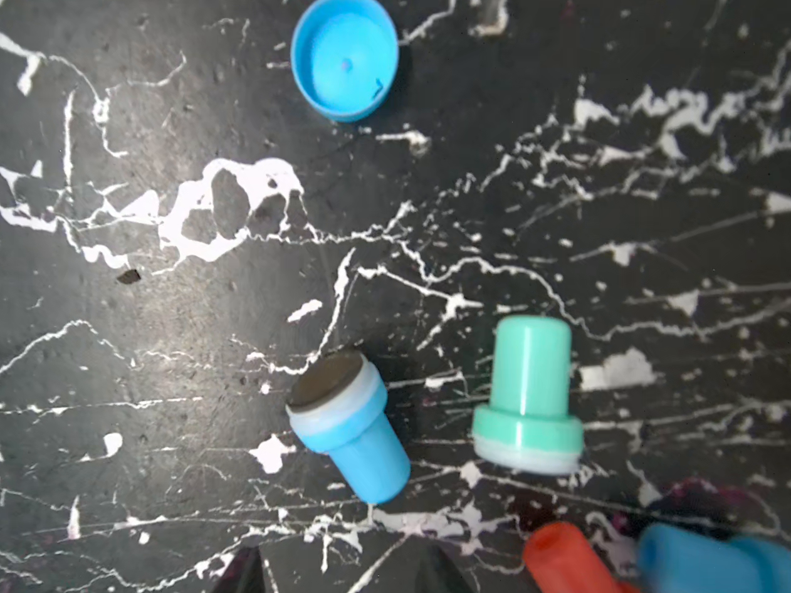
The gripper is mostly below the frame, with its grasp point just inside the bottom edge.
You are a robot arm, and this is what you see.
* **fingertip-to-blue cap near (344, 37) displacement:** Left 1 mm; up 102 mm; forward 66 mm.
* **fingertip-to-teal cap near (528, 437) distance:** 51 mm.
